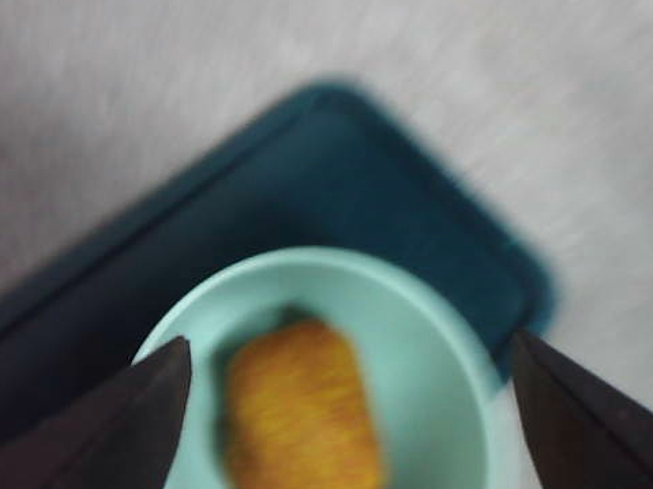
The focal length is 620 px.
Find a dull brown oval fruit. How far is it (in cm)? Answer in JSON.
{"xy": [306, 467], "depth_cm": 20.4}
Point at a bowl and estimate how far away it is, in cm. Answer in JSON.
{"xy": [447, 439], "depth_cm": 21.7}
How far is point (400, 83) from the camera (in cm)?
32.2
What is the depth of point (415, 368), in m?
0.233
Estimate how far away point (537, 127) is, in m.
0.331
